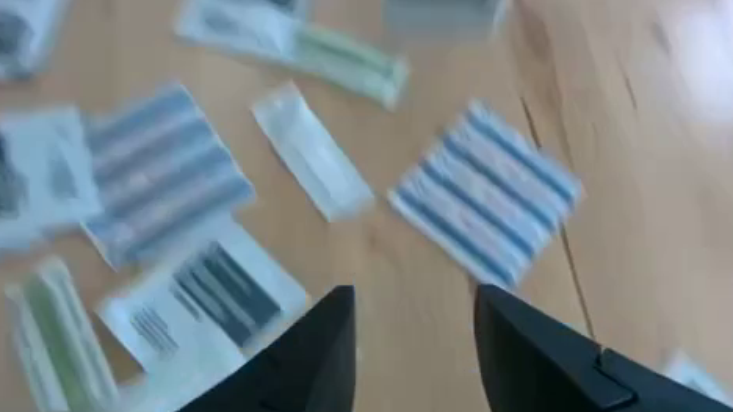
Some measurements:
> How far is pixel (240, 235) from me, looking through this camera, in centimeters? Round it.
19 centimeters
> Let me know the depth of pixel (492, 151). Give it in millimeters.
219 millimeters
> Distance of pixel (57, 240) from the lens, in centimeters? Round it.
18 centimeters
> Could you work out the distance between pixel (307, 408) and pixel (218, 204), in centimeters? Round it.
15 centimeters
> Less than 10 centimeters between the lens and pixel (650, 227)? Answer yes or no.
no
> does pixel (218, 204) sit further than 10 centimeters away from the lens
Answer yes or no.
yes
